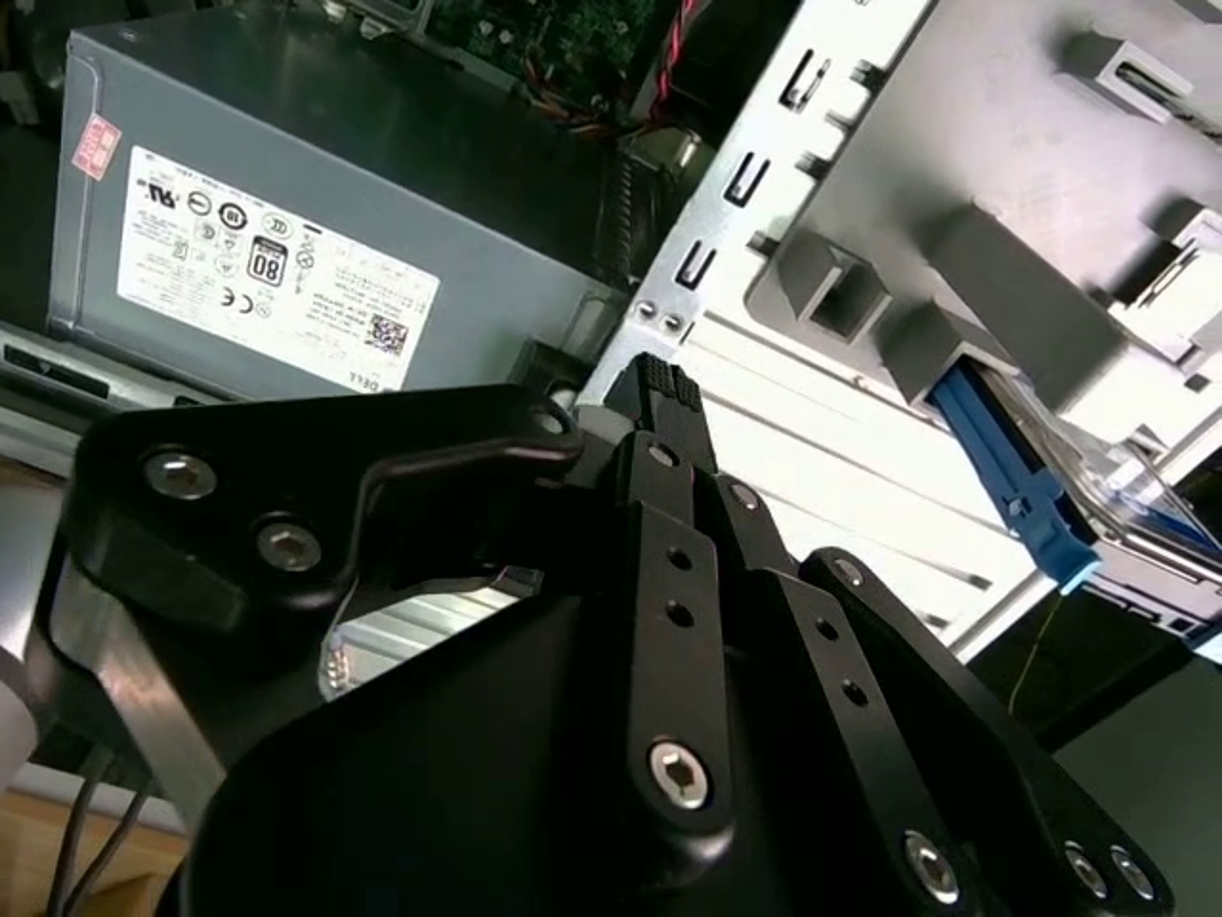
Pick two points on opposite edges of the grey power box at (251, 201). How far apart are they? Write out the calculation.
True size ≈ 14.0 cm
Edge pixels: (60, 187), (603, 228)
Size in pixels = √((603 − 60)² + (228 − 187)²) = 545 px
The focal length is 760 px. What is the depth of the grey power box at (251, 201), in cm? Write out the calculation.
Depth = focal length × true size / size in pixels = 760 × 14.0 / 545 = 19.5 cm
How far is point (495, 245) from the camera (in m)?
0.190
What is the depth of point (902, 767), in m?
0.076
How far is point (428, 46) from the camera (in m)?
0.281
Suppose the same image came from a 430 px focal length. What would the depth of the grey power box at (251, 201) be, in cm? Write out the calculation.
Depth = focal length × true size / size in pixels = 430 × 14.0 / 545 = 11.0 cm
